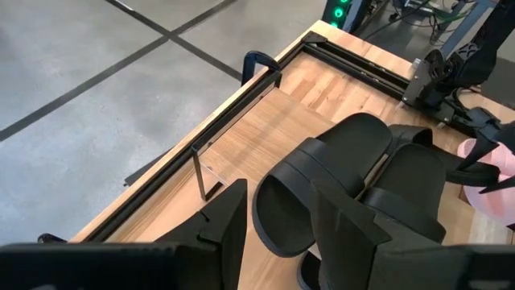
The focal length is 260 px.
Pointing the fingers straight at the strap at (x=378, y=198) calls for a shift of 5 in right and 4 in down.
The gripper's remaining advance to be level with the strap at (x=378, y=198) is 6 in.
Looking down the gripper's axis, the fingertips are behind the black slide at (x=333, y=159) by 8 in.
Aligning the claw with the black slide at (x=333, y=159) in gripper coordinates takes 3 in right and 3 in down.
